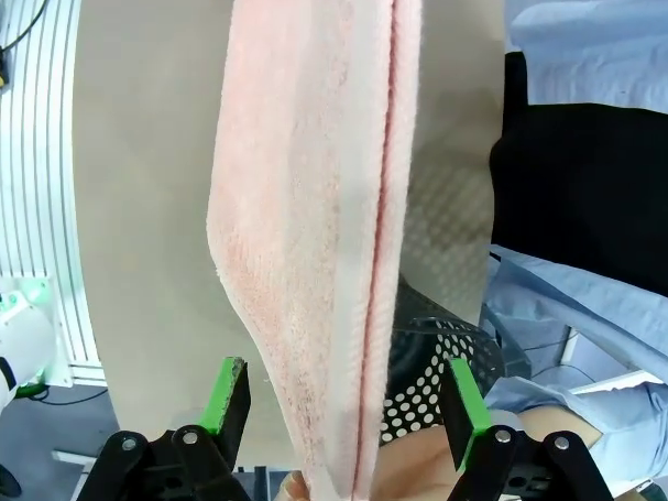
> Point (108, 420) and point (140, 180): distance? Use millimetres. Tell me briefly.
Just about 1659 millimeters.
> Tell me if point (51, 358) is farther away than point (452, 40).
Yes
> Find the depth of point (108, 420). Use millimetres. Tell me briefly.
Its depth is about 1579 millimeters.
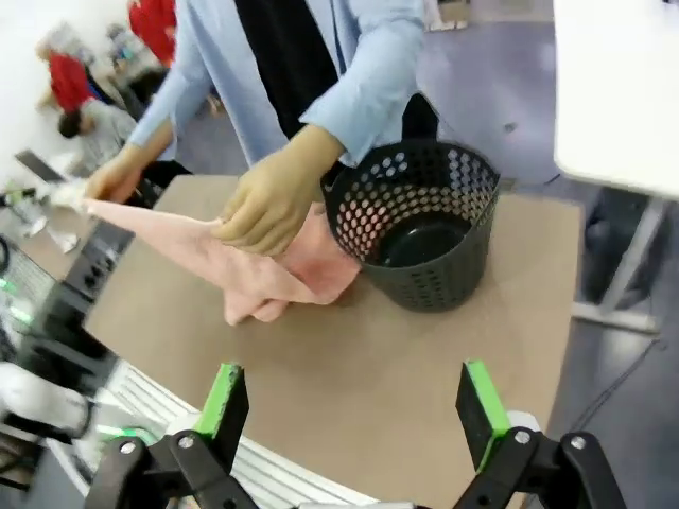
> Point (212, 47) and point (672, 241): distance? Use millimetres. Tell me briefly.
Just about 1839 millimeters.
> Tell me if point (38, 361) is farther away than point (364, 472).
Yes
> Find the depth of point (212, 47). Use millimetres. Tell me briefly.
Its depth is about 672 millimeters.
